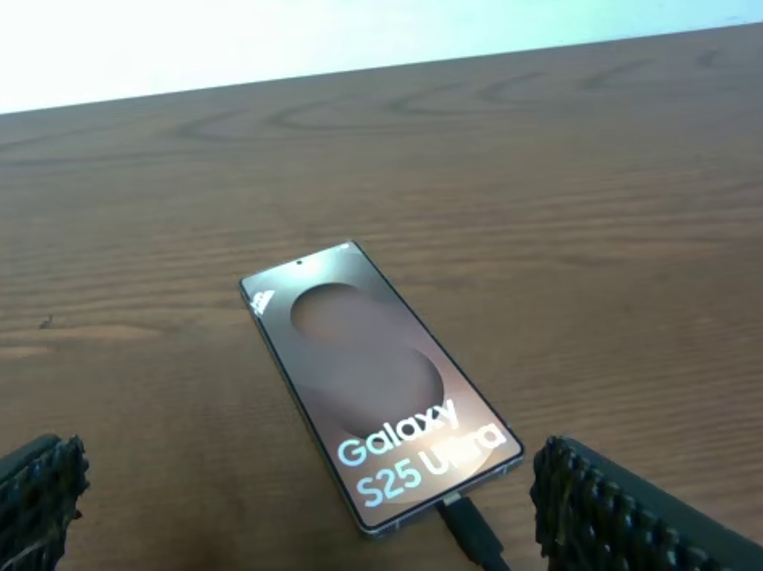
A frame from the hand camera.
(1) By how much should the gripper move forward to bring its tips level with the phone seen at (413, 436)? Roughly is fine. Tell me briefly.
Solution: Something like 105 mm.
(2) Relative to my fingertips, how far to the side is the phone? Roughly is fine. Reply in plain English.
Solution: 46 mm to the right to line up with the phone.
